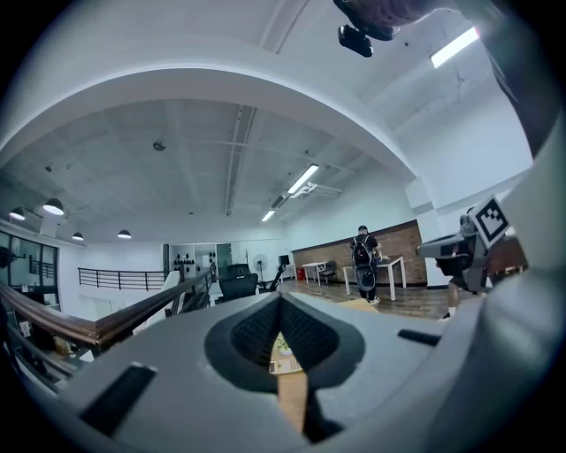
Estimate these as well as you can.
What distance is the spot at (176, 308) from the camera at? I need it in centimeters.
331.4 centimeters.
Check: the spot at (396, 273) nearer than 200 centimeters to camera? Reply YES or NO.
NO.
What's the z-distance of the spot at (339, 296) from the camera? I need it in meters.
2.822 meters.
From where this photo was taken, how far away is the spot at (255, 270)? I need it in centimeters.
534.0 centimeters.
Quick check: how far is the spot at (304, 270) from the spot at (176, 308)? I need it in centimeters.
497.2 centimeters.
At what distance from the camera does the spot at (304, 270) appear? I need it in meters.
5.364 meters.
